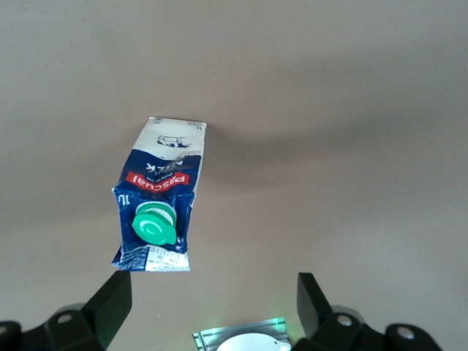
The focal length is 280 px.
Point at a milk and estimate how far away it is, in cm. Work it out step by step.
Pixel: (161, 198)
Endpoints: (112, 190), (194, 200)
Size in the image = sqrt((194 - 112)^2 + (200 - 190)^2) = 83 px
Real size: about 6.2 cm
Distance = focal length * real size / size in the image = 280 * 6.2 / 83 = 20.9 cm
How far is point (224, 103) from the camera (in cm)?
37.0
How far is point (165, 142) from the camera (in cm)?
31.6
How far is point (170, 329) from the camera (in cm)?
58.1
